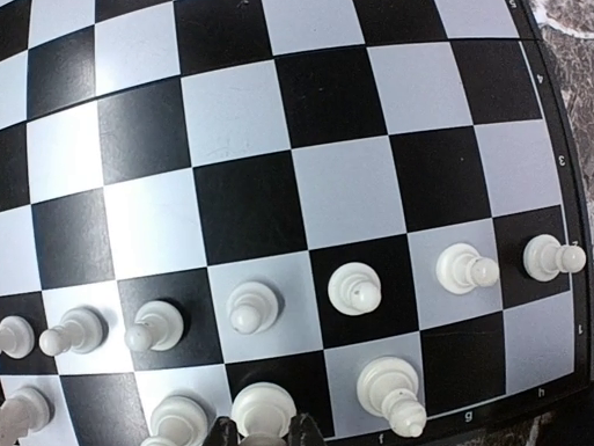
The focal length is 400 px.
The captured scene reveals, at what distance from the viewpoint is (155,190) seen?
0.397 ft

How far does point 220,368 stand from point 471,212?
0.314ft

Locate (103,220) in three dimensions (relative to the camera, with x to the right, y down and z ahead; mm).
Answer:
(-64, -1, 120)

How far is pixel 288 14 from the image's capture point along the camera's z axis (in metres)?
0.125

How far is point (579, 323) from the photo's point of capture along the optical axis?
12.2cm

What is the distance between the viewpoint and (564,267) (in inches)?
4.06

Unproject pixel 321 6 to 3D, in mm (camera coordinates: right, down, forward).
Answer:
(10, -76, 125)

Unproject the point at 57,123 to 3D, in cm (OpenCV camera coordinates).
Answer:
(-8.5, -3.7, 12.2)

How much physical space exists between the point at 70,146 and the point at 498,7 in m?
0.169

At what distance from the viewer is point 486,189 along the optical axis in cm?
12.3

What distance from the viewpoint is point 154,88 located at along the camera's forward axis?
123 millimetres

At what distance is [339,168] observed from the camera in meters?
0.122

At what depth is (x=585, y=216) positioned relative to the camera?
0.407 ft

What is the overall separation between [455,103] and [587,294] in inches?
3.46

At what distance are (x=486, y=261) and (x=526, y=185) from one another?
0.044 metres

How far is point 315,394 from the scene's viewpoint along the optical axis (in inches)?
4.69

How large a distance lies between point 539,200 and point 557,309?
40mm

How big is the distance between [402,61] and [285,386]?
4.47 inches
